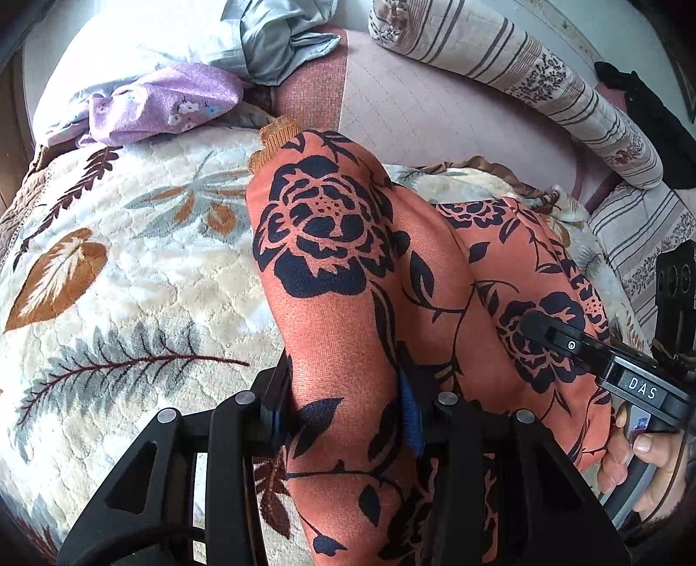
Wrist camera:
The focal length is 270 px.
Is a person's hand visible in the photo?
Yes, part of a person's hand is visible at the right side of the photo.

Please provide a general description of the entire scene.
The photo shows a soft, leaf-patterned cover on which an orange cloth item with dark floral designs is being held by black gripper jaws. A second handheld gripper is at the right, grasped by a person's hand. Behind the cloth are a striped bolster, a padded light-coloured surface, and pale grey and purple fabrics.

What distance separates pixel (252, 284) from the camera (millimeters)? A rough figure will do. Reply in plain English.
Roughly 203mm.

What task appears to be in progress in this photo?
A piece of patterned fabric, apparently a garment, is being handled with grippers, possibly to fold or arrange it.

